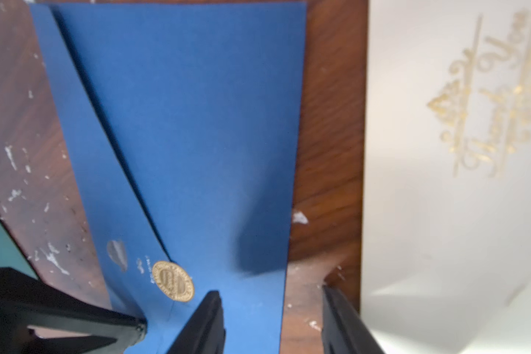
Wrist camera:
Looking down the gripper's axis, the fingertips are behind the round gold seal by 2.7 cm.
The off-center distance of the round gold seal from the gripper centerline is 4.5 cm left.
